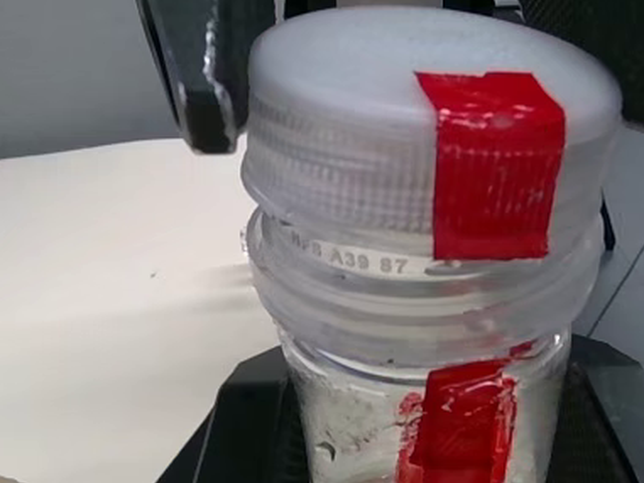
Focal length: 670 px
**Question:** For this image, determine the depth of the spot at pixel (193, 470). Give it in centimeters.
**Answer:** 6.5 centimeters.

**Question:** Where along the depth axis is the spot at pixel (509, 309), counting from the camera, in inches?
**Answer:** 2.4 inches.

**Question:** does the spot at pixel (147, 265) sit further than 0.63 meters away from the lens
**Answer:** Nope.

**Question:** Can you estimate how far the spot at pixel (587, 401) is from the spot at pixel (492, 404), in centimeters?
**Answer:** 1.2 centimeters.

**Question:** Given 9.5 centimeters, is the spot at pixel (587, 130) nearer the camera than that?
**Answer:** Yep.

